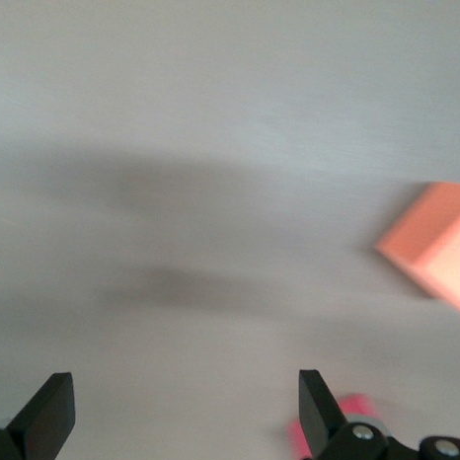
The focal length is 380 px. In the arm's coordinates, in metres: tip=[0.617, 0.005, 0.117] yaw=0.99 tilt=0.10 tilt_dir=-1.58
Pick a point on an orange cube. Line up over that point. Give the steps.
Orange cube: at (458, 242)
Spot straight below the gripper: (209, 290)
Offset right in the picture ≈ 0.142 m
Offset up in the picture ≈ 0.048 m
Picture right, in the arm's axes = (cos(yaw), sin(yaw)) = (cos(0.99), sin(0.99)) = (0.549, 0.836)
Picture up, in the arm's axes = (-sin(yaw), cos(yaw)) = (-0.836, 0.549)
Move = offset right × picture right + offset up × picture up = 0.142 × (0.549, 0.836) + 0.048 × (-0.836, 0.549) = (0.038, 0.145) m
New position = tip + move = (0.617, 0.005) + (0.038, 0.145) = (0.655, 0.150) m
Distance to move = √(0.038² + 0.145²) = 0.150 m
Already lined up (within 0.02 m)? 0.150 ≥ 0.02, so no
